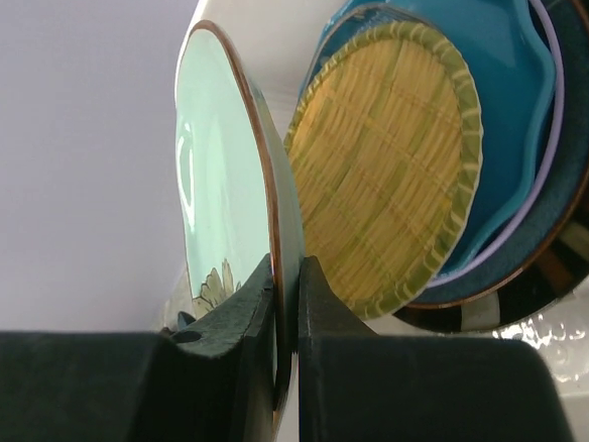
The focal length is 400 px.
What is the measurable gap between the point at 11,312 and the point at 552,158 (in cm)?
85.2

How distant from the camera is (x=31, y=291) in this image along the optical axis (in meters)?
0.69

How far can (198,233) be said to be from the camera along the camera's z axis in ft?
0.90

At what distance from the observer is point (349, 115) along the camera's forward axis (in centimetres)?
26.4

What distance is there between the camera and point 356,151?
0.842 ft

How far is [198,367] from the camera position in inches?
1.72

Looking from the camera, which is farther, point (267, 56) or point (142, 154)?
point (142, 154)

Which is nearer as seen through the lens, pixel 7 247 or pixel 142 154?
pixel 142 154

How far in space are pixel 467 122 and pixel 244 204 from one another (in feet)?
0.37

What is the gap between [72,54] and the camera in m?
0.36

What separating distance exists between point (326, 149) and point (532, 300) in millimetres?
158

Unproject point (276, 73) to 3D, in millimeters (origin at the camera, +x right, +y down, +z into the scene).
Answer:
(-16, -132, 351)

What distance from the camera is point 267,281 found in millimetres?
113

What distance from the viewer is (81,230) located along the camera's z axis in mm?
594

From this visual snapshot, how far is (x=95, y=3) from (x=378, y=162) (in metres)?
0.28

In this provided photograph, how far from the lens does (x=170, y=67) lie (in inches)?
16.17

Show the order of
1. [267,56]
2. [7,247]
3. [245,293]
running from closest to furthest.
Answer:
[245,293]
[267,56]
[7,247]

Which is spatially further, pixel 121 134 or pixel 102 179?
pixel 102 179

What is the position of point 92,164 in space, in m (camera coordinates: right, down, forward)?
(-0.248, -0.069, 0.488)

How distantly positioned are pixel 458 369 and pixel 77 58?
42.9 cm

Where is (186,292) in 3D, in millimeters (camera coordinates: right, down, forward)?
(-222, 146, 821)

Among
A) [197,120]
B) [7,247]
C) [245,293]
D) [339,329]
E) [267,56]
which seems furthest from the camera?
[7,247]

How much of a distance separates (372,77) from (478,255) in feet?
0.41
